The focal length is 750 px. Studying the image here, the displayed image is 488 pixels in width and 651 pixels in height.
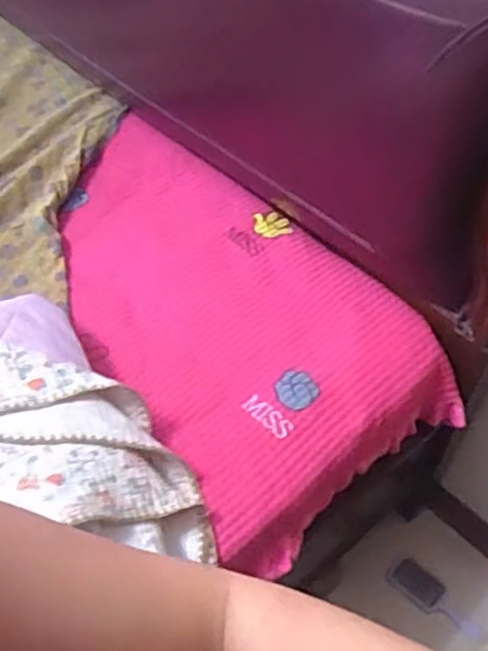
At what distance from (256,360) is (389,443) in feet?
0.78

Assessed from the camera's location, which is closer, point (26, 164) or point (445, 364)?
point (445, 364)

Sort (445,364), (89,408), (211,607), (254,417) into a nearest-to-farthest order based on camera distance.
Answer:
(211,607)
(89,408)
(254,417)
(445,364)

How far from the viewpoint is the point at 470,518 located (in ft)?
4.74

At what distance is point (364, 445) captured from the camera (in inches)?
42.62

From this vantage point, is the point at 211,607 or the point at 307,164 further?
the point at 307,164

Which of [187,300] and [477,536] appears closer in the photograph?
[187,300]

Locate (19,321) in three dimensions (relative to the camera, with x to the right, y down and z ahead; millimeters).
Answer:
(-322, -5, 1057)

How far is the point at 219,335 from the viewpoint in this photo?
1.18 m

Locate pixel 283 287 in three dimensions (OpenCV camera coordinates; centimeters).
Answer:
(6.5, -6.2, 124.6)

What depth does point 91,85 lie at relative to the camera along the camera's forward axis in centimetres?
147.4

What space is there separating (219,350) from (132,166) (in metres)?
0.39

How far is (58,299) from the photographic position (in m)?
1.20

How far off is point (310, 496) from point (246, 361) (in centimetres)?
23.0

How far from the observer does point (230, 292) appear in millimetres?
1231

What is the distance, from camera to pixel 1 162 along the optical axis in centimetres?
133.3

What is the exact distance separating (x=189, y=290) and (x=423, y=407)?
16.60 inches

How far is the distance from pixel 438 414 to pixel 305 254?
1.122ft

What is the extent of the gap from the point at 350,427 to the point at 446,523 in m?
0.52

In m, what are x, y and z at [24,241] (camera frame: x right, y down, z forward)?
(-0.368, -0.141, 1.236)

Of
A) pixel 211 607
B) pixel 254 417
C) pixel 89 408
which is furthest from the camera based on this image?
pixel 254 417

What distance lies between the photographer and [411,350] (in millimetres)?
1178

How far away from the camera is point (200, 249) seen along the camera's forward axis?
1.27 meters
